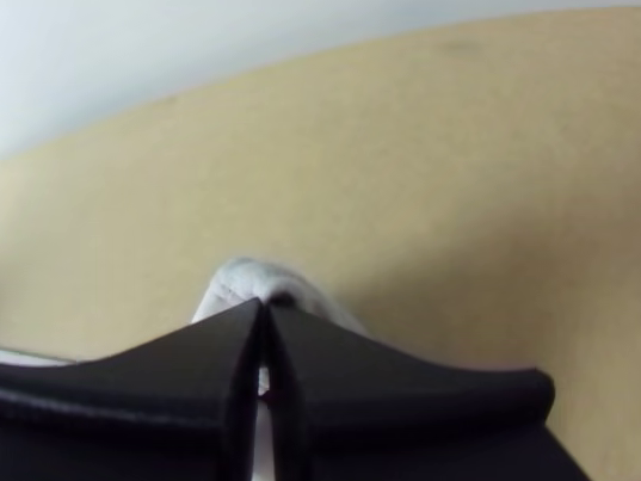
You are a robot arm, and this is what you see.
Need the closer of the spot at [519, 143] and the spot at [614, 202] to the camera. the spot at [614, 202]
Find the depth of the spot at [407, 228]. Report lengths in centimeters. 22.7 cm
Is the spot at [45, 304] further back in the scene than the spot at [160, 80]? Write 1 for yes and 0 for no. 0
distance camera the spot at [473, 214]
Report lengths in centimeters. 21.8 cm
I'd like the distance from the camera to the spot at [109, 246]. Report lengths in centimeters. 30.5 cm
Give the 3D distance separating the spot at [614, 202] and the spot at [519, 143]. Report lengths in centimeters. 7.2 cm
